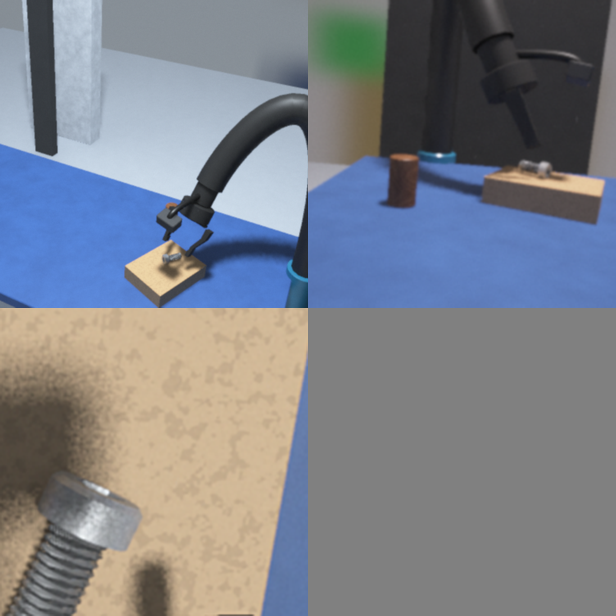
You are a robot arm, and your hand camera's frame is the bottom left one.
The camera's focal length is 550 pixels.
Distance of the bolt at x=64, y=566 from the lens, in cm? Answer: Estimated at 13.0cm.
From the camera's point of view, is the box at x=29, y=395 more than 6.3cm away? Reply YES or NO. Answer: YES.
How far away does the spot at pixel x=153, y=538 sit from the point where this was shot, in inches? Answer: It's about 6.1in away.
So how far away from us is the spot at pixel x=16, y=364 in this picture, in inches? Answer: It's about 5.5in away.
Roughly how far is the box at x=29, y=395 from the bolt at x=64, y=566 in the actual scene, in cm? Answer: That's roughly 4.5cm.
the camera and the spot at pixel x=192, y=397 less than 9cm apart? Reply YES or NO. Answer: NO.
